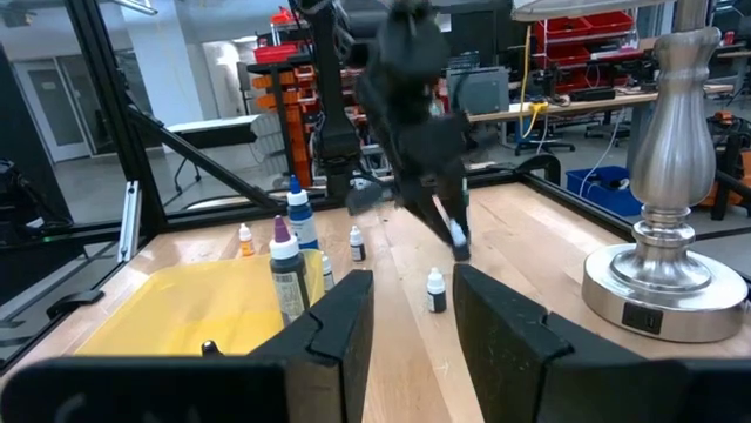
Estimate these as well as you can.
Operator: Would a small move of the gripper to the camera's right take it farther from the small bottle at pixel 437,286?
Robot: no
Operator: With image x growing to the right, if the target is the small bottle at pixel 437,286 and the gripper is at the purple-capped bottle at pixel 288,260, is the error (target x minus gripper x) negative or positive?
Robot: positive
